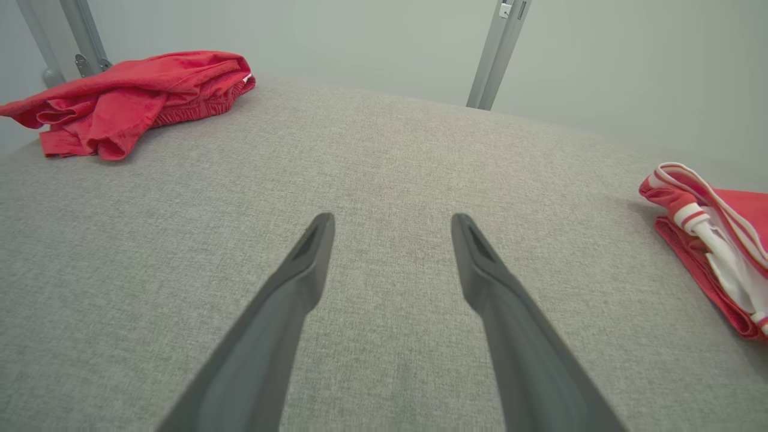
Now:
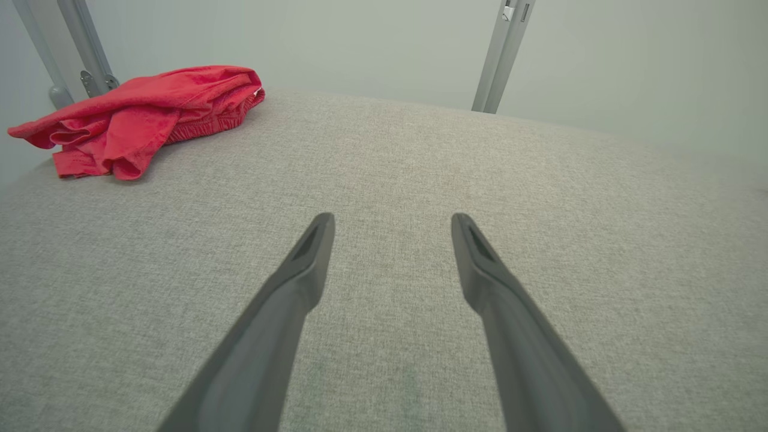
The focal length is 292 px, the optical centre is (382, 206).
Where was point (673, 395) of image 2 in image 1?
[635, 385]
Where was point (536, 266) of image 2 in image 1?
[509, 257]
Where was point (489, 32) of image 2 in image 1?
[485, 29]
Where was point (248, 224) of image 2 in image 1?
[228, 206]
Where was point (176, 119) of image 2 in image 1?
[163, 102]
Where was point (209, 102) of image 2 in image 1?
[196, 86]
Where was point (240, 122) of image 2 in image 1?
[228, 108]
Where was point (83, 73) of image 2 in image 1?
[77, 57]
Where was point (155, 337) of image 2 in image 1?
[129, 311]
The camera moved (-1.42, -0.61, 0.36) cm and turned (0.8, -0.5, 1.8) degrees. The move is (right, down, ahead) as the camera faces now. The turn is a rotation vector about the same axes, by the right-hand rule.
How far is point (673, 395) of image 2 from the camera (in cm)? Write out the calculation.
Same point in image 1: (635, 385)
Lens distortion: too large to triangulate
Estimated depth ≈ 15.6 cm
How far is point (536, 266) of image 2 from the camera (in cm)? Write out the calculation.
Same point in image 1: (509, 257)
Lens distortion: small
Without the rotation = (509, 257) rotated by (-0.8, 0.5, -1.8) degrees = (514, 257)
Parallax in x = 514 - 536 = -22 px
Pixels from centre = 514 - 382 = 132 px
Depth = (focal length · move right - pixels from centre · move ahead) / parallax = (292 · (-1.42) - 132 · 0.36) / (-22) = (-414.64 - 47.52) / (-22) = -462.16 / (-22) = 21.0 cm
